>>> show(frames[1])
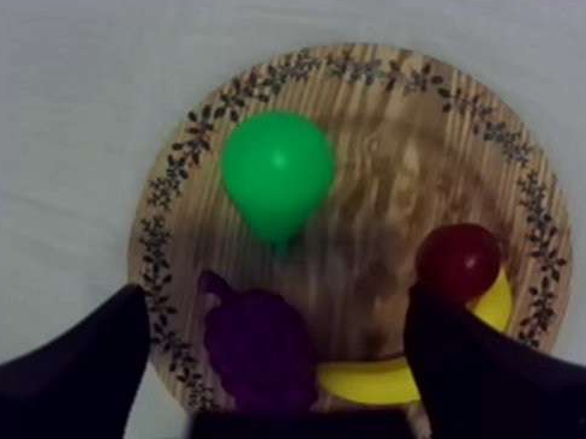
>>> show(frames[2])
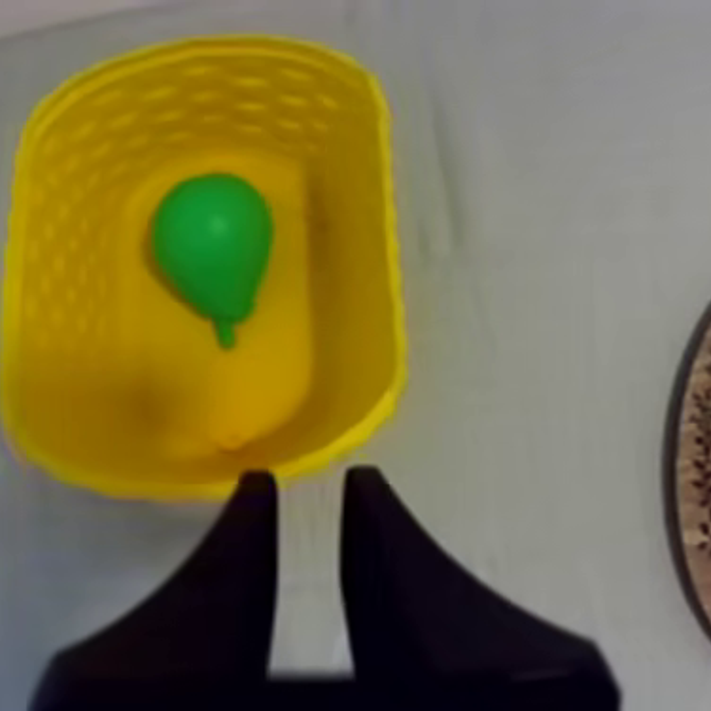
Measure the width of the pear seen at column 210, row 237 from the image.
6.9 centimetres
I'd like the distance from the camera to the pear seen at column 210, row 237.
38.4 centimetres
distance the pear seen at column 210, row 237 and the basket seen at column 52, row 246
8.7 centimetres
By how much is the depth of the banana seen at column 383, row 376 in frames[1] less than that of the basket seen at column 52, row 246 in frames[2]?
7.8 centimetres
